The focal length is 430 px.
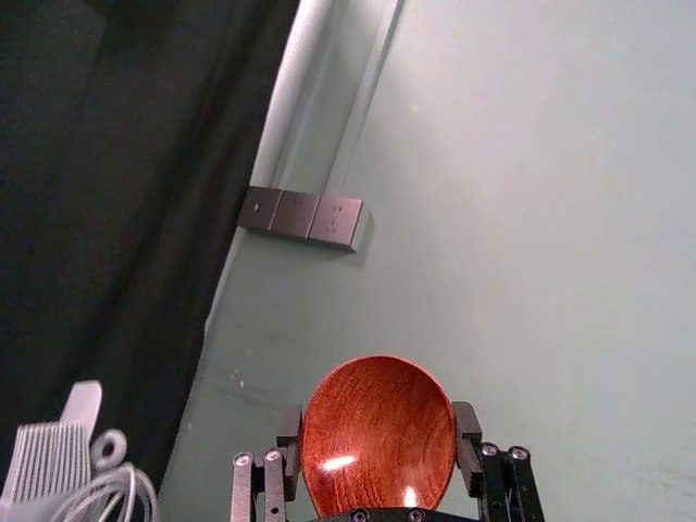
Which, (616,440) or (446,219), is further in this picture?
(446,219)

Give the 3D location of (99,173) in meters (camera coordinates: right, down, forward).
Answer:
(-0.409, -0.146, 0.702)

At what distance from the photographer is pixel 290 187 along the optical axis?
2.878 ft

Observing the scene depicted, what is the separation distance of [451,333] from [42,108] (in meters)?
0.711

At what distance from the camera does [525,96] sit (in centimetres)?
71.9

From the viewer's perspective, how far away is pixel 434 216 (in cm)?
73.5

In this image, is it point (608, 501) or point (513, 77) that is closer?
point (608, 501)

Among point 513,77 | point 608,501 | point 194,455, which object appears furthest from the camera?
point 194,455

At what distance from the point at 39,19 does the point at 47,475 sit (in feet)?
2.282

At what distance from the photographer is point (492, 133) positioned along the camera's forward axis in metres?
0.729

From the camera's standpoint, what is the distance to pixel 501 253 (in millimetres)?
675

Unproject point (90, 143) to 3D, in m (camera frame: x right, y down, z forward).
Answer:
(-0.414, -0.192, 0.685)

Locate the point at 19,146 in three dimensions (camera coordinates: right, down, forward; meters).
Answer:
(-0.480, -0.170, 0.621)

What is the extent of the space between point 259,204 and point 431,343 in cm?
42.4

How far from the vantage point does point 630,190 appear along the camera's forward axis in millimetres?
621

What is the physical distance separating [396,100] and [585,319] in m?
0.511

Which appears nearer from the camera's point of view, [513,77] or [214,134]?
[513,77]

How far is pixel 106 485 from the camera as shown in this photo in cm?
19.7

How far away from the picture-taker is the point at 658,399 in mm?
548

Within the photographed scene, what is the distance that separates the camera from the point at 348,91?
2.870 feet

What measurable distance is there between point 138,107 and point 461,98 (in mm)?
566

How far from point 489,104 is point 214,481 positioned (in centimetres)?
83.4

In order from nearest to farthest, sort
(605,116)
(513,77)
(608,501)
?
(608,501) < (605,116) < (513,77)
